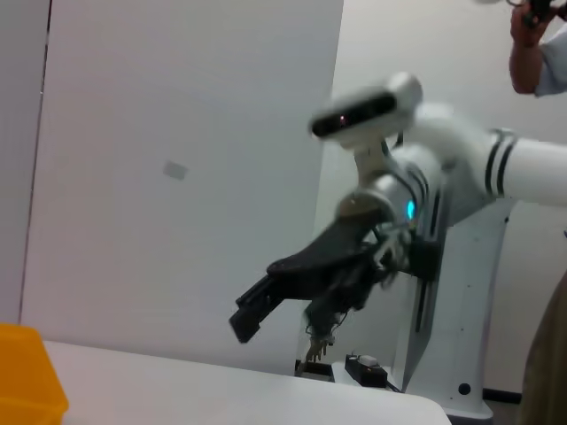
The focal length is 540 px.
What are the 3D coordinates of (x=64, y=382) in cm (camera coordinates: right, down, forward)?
(-24.7, 19.4, 63.0)

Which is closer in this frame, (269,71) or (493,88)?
(269,71)

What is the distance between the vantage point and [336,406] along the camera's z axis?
655 millimetres

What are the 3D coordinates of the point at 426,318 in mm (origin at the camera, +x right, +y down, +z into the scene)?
(529, 368, 1932)

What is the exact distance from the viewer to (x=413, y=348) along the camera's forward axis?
1953mm

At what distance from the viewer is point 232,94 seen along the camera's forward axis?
73.2cm

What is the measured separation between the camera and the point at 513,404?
2.687m

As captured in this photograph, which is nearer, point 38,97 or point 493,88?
point 38,97

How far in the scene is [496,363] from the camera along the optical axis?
8.725 ft

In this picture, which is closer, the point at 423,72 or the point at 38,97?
the point at 38,97

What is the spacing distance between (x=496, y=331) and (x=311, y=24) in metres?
2.316

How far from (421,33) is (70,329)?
1.980 metres

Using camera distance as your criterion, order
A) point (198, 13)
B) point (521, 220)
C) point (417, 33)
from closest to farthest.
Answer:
point (198, 13) → point (417, 33) → point (521, 220)

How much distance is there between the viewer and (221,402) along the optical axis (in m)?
0.626

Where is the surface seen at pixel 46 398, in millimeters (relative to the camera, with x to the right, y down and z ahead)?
(-191, 152, 451)

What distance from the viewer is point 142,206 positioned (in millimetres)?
748

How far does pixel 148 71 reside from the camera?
0.736m

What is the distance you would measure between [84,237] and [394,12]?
190.8 cm

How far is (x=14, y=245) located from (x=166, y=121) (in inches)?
10.48

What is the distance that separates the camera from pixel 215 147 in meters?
0.737

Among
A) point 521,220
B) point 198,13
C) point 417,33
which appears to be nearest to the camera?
point 198,13

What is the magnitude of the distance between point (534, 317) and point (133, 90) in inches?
97.46

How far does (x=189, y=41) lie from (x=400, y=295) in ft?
6.180
